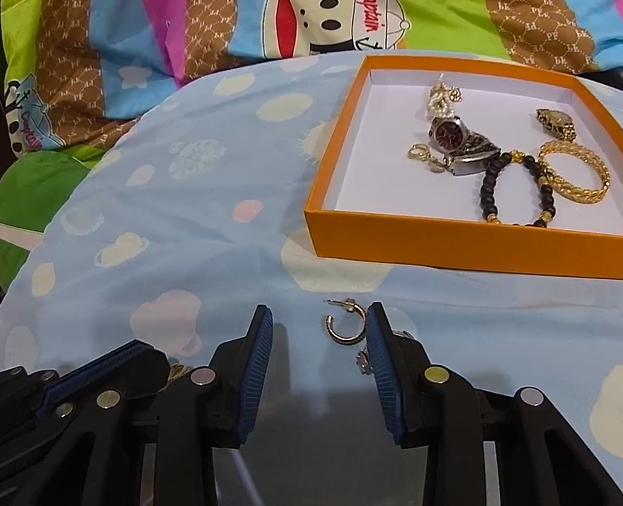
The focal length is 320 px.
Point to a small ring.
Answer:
(363, 362)

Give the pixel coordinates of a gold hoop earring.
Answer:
(344, 328)

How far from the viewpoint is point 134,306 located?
161 millimetres

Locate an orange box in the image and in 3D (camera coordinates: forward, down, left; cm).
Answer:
(491, 256), at (12.4, 0.2, -7.7)

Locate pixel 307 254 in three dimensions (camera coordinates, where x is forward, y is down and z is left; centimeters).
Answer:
(16.0, 0.1, 0.2)

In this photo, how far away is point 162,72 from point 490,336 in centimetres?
63.4

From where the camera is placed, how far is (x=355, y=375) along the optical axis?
0.394ft

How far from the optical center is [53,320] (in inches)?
6.52

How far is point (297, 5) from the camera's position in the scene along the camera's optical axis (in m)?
0.354

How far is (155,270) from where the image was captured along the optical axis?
0.175 metres

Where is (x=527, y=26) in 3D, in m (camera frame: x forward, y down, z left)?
(0.278, -0.298, -0.288)

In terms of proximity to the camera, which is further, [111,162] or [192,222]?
[111,162]

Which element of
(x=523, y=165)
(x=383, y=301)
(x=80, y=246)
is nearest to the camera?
(x=383, y=301)

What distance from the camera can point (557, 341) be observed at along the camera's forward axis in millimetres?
104

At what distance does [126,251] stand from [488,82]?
324 millimetres

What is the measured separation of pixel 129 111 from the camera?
0.475 meters

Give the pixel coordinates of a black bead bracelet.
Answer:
(517,192)

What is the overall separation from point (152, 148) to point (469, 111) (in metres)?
0.287

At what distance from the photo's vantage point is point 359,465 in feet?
0.321

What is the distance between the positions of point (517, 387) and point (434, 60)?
0.263m

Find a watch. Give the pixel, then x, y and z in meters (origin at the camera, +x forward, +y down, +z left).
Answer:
(457, 135), at (0.180, -0.074, -0.092)

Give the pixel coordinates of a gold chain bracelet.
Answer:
[579,177]

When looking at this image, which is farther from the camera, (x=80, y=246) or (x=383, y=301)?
(x=80, y=246)
